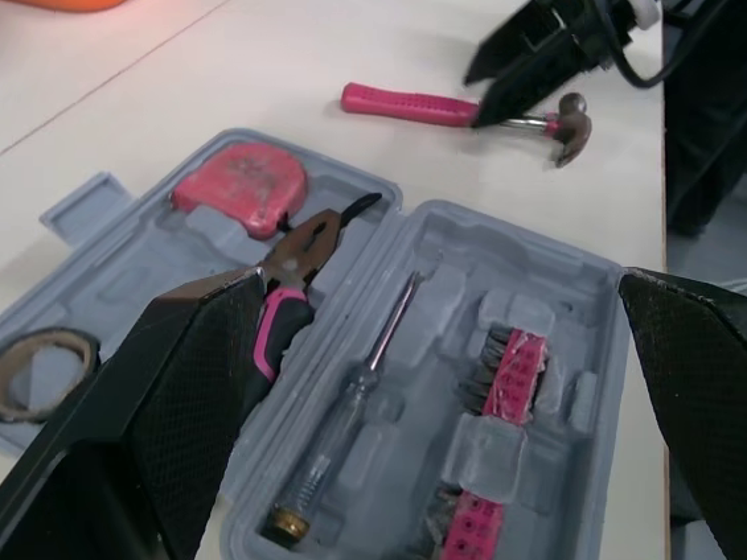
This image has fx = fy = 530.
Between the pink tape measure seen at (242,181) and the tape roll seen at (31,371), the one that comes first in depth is the tape roll.
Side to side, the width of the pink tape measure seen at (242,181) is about 62 millimeters.
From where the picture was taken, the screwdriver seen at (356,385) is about 219 millimeters away.
